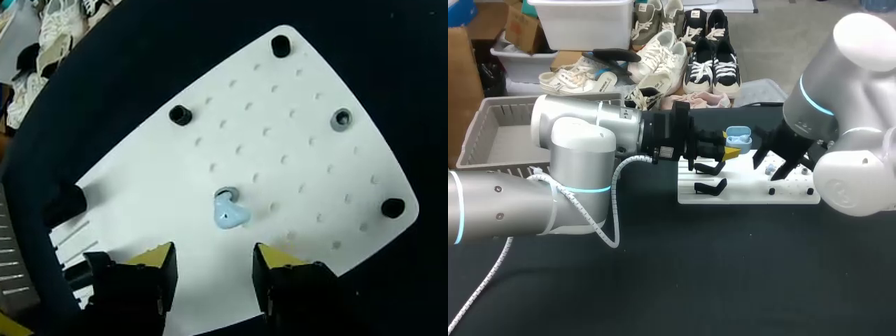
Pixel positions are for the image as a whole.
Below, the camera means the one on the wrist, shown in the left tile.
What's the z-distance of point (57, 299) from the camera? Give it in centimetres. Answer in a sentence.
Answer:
Relative to the camera, point (57, 299) sits at a depth of 20 cm.
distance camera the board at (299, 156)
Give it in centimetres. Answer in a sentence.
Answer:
The image puts the board at (299, 156) at a depth of 13 cm.
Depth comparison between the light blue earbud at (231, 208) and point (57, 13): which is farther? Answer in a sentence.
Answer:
Between the light blue earbud at (231, 208) and point (57, 13), the more distant from the lens is point (57, 13).
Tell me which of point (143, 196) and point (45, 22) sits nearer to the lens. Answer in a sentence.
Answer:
Of point (143, 196) and point (45, 22), the shallower in depth is point (143, 196).
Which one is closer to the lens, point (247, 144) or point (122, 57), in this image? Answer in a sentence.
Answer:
Point (247, 144) and point (122, 57) differ in depth, and the closer of them is point (247, 144).
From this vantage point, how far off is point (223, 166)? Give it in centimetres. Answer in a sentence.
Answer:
Relative to the camera, point (223, 166) sits at a depth of 14 cm.
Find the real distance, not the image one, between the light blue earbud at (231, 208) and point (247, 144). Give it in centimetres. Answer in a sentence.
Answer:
The segment joining the light blue earbud at (231, 208) and point (247, 144) has a length of 5 cm.
